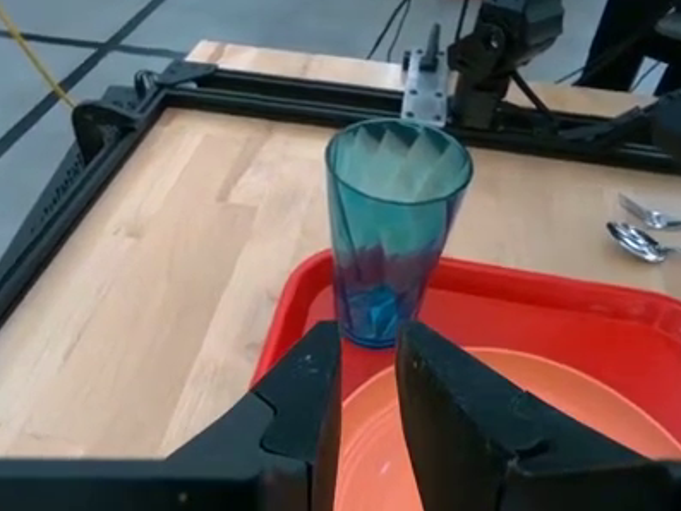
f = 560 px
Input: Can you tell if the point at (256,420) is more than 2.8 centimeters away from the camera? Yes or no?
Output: yes
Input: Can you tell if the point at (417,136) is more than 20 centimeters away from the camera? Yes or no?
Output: yes
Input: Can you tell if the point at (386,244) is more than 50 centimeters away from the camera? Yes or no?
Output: no
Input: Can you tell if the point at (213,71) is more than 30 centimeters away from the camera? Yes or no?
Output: yes
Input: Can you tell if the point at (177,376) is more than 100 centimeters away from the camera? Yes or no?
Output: no
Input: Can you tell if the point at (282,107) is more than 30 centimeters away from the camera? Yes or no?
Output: yes
